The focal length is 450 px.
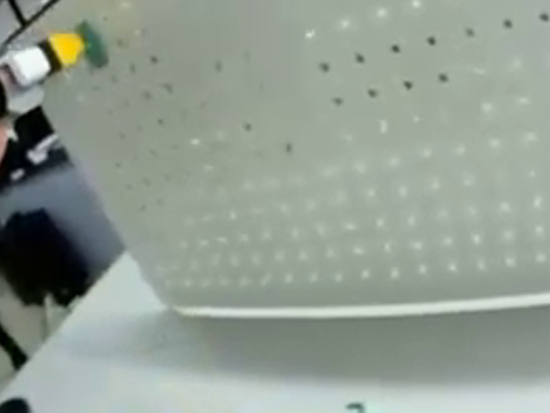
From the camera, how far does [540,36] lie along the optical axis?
22.8 centimetres

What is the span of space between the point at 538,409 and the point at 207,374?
30.8cm

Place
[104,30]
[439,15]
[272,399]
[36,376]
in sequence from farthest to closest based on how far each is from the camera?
1. [36,376]
2. [272,399]
3. [104,30]
4. [439,15]

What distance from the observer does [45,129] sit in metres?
2.653

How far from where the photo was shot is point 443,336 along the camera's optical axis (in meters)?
0.350

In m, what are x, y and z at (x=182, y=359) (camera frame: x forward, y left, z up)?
(0.454, 0.097, -0.165)

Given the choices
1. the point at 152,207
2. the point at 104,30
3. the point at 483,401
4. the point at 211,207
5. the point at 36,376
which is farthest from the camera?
the point at 36,376

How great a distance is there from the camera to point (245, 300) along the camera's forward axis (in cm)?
46.9

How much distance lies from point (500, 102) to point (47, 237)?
2712 mm

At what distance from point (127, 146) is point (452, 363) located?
34.4cm

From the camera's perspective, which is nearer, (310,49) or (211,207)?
(310,49)

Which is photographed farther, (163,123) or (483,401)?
(163,123)

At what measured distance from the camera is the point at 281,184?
0.366 metres

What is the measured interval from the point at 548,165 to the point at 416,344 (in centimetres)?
18.3

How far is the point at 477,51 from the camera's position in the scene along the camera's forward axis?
250 mm

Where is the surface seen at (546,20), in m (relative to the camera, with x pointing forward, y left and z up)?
(0.220, -0.170, 0.113)

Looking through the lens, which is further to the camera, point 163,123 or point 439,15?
point 163,123

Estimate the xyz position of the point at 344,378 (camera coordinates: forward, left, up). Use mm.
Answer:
(356, -62, -144)

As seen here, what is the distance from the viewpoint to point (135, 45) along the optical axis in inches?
13.20

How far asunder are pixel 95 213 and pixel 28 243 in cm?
54.8

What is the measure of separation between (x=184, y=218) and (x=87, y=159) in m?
0.122

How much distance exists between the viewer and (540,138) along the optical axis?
0.263m

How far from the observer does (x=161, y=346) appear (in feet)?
1.594
